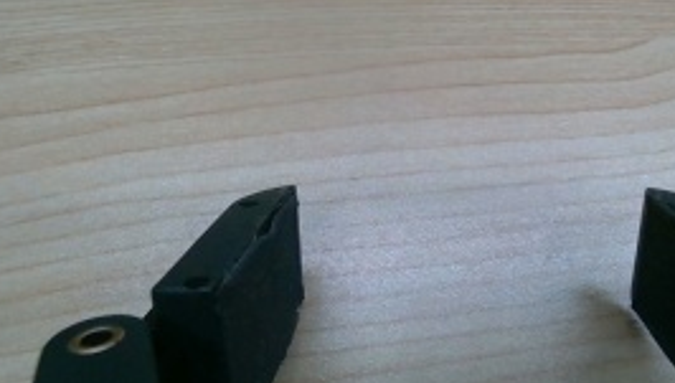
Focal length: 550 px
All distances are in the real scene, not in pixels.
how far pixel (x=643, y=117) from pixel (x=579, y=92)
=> Around 0.6 inches.
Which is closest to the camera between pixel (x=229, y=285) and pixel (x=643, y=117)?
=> Pixel (x=229, y=285) is closer to the camera.
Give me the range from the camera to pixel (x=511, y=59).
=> Close to 5.3 inches.
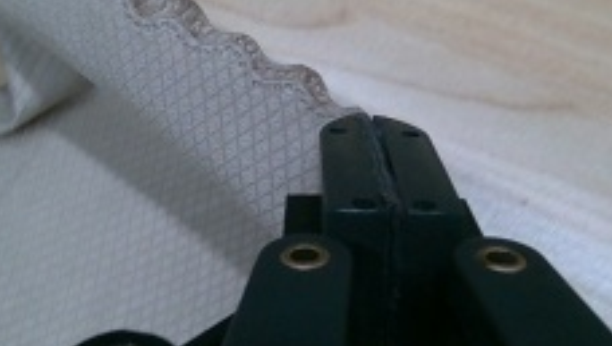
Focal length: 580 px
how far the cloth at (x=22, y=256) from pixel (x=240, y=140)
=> Around 2.6 inches.
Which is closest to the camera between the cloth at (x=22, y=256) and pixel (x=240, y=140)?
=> Pixel (x=240, y=140) is closer to the camera.
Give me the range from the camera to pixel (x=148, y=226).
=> Close to 5.5 inches.
